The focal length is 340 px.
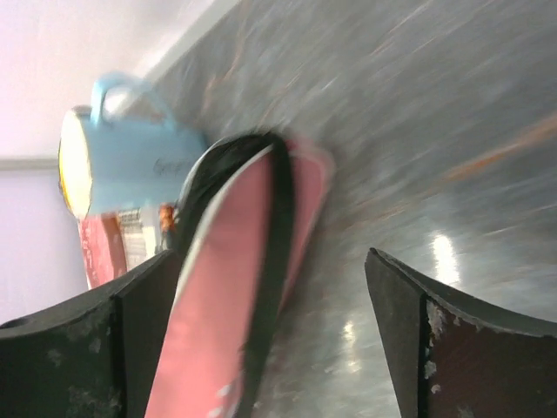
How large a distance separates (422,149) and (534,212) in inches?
2.26

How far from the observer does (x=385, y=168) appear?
19.4 centimetres

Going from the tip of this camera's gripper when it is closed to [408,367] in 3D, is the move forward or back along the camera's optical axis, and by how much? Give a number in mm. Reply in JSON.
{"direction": "back", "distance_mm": 45}

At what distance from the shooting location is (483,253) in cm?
16.2

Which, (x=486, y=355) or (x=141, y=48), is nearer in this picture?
(x=486, y=355)

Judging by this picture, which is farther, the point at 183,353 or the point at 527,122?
the point at 183,353

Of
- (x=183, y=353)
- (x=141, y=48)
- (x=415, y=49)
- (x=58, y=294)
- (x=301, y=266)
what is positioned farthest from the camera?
(x=58, y=294)

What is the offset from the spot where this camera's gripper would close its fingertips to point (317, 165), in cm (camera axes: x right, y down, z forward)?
(2.6, -4.8, 5.7)

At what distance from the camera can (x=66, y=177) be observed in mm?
301

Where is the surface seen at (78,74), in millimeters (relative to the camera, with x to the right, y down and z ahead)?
(-249, -170, 423)

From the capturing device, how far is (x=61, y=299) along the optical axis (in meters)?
0.80

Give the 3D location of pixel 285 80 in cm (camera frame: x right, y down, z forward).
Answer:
(0.6, -9.3, 24.4)

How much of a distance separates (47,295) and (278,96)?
80.5 centimetres

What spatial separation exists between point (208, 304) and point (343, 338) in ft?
0.33

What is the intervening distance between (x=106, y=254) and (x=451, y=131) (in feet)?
1.96

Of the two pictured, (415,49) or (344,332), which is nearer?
(415,49)

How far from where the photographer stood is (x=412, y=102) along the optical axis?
0.18 meters

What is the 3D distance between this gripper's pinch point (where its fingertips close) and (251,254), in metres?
0.04

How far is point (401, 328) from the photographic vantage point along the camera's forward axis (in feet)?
0.36

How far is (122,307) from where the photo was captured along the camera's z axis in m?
0.09

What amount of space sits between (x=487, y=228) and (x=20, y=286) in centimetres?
91.1

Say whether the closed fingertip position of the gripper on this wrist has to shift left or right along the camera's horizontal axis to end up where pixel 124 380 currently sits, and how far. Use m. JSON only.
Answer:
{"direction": "left", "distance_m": 0.042}

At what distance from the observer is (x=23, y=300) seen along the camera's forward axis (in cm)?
75.2

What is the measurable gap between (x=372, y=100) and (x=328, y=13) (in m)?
0.07

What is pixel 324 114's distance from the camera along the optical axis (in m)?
0.22

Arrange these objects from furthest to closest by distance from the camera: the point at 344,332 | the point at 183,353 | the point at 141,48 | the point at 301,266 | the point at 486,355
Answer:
the point at 141,48 → the point at 301,266 → the point at 344,332 → the point at 183,353 → the point at 486,355

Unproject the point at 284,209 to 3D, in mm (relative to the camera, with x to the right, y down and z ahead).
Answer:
(4, 0, 189)
